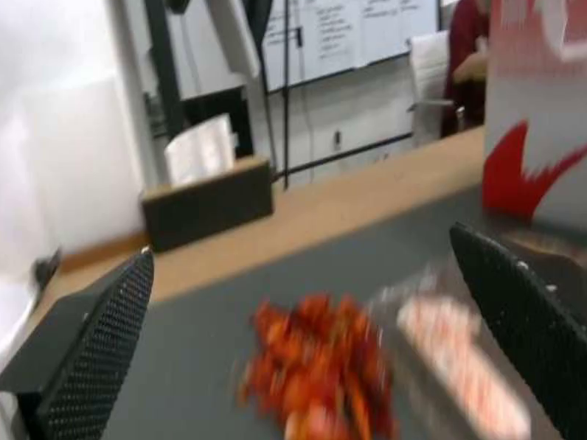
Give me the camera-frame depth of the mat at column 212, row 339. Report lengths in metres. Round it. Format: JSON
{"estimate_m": 0.39}
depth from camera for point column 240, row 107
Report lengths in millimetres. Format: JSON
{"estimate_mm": 2443}
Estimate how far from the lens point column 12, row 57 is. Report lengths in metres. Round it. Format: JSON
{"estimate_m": 0.51}
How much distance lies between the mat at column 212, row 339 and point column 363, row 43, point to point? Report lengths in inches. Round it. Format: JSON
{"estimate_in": 98}
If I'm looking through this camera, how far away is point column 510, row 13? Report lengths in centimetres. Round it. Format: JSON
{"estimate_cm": 40}
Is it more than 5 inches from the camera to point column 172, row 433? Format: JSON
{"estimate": true}
